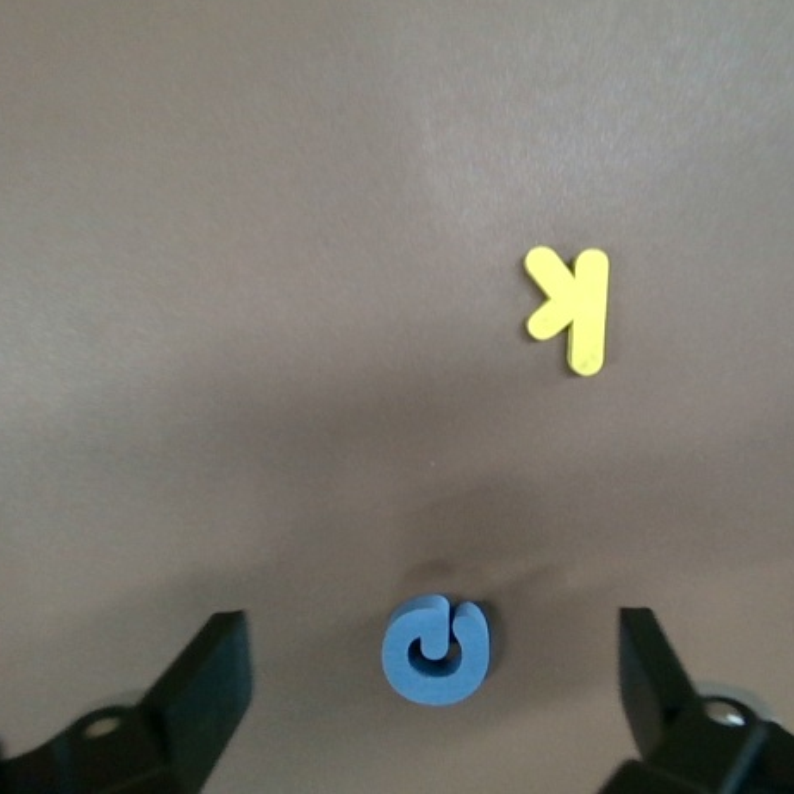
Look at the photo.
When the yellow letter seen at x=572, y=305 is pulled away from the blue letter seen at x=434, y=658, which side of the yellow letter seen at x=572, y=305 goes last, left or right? left
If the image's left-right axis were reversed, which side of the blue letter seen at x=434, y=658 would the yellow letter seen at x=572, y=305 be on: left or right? left
